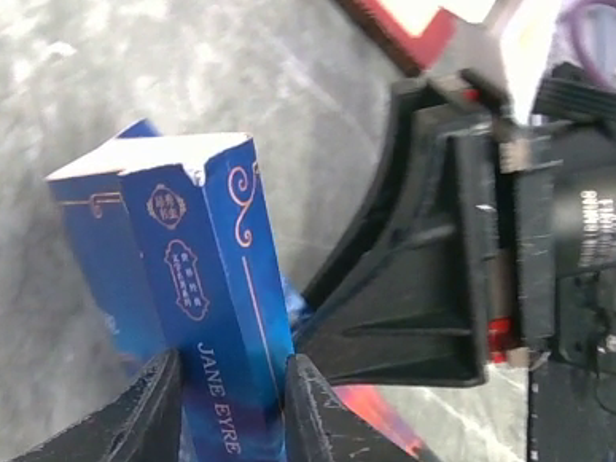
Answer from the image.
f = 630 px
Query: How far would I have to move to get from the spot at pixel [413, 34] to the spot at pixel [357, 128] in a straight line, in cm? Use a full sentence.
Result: The spot at pixel [413, 34] and the spot at pixel [357, 128] are 6.5cm apart.
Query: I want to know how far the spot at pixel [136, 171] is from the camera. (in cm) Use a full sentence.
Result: The spot at pixel [136, 171] has a depth from the camera of 13.3cm.
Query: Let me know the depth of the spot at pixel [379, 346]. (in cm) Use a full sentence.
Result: The estimated depth of the spot at pixel [379, 346] from the camera is 23.6cm.
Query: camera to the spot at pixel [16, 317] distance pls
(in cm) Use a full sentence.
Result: Judging by eye, the spot at pixel [16, 317] is 22.6cm from the camera.
